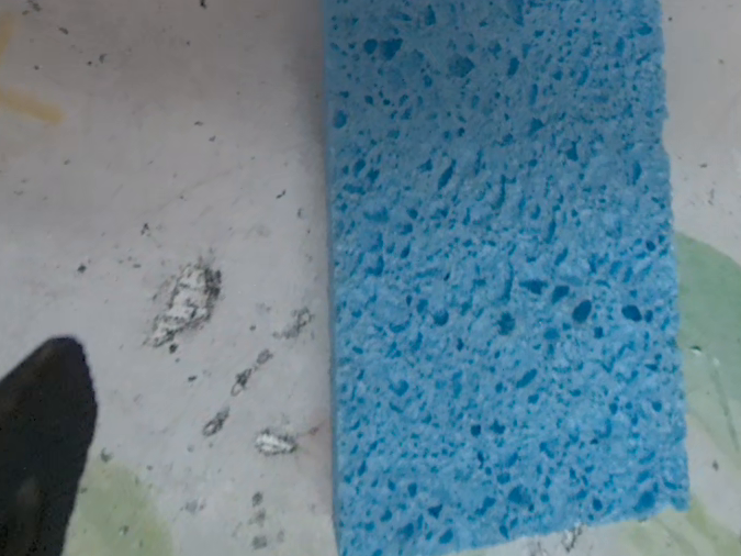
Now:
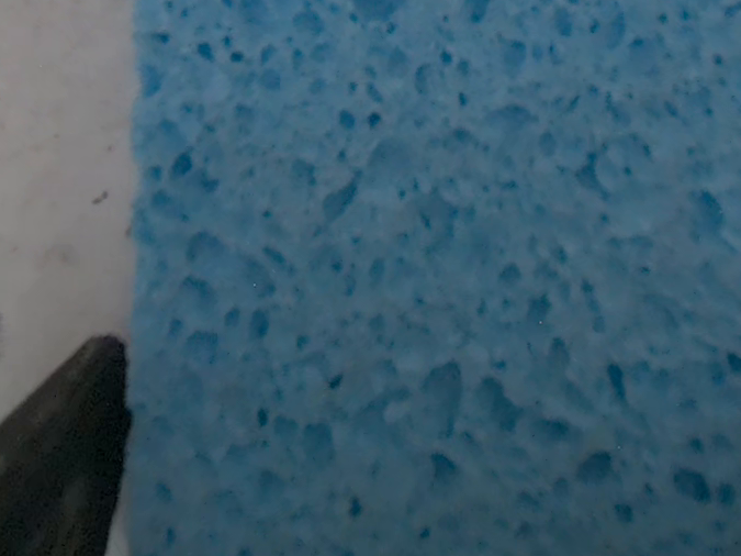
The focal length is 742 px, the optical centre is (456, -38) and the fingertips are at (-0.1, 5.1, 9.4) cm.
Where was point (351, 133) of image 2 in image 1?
[449, 140]
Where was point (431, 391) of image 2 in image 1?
[497, 278]
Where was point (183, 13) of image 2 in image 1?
[357, 80]
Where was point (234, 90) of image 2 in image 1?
[386, 121]
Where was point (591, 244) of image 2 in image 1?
[576, 192]
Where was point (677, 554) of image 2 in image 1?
[626, 355]
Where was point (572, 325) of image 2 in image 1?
[568, 236]
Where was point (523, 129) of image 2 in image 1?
[538, 131]
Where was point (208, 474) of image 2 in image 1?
[379, 341]
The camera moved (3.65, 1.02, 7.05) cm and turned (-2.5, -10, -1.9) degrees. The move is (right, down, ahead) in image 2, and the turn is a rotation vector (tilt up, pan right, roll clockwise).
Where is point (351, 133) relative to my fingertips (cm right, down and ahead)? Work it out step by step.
In image 1: (449, 140)
Lens distortion: small
Corrected for the turn = (449, 140) rotated by (2.5, 10, 1.9) degrees = (574, 110)
Disparity in x = 574 - 351 = 223 px
Pixels from centre = 574 - 456 = 118 px
Depth = (focal length * move right - pixels from centre * move ahead) / disparity = (742 * 3.65 - 118 * 7.05) / 223 = (2708.3 - 831.9) / 223 = 1876.4 / 223 = 8.4 cm
Right of the camera = (x - centre x) * depth / focal length = (351 - 456) * 8.4 / 742 = -1.2 cm
Down from the camera = (y - centre y) * depth / focal length = (133 - (-38)) * 8.4 / 742 = 1.9 cm
From the fingertips = (right, down, depth) - fingertips = (-1.2, 1.9, 8.4) - (-0.1, 5.1, 9.4) = (-1.1, -3.2, -1.0) cm
Between the fingers? no
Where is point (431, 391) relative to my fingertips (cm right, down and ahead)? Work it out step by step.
In image 1: (497, 278)
Lens distortion: small
Corrected for the turn = (497, 278) rotated by (2.5, 10, 1.9) degrees = (617, 251)
Disparity in x = 617 - 431 = 186 px
Pixels from centre = 617 - 456 = 161 px
Depth = (focal length * move right - pixels from centre * move ahead) / disparity = (742 * 3.65 - 161 * 7.05) / 186 = (2708.3 - 1135.05) / 186 = 1573.25 / 186 = 8.5 cm
Right of the camera ≈ -0.3 cm
Down from the camera ≈ 4.6 cm
From the fingertips = (right, down, depth) - fingertips = (-0.3, 4.6, 8.5) - (-0.1, 5.1, 9.4) = (-0.2, -0.5, -0.9) cm
Between the fingers? yes
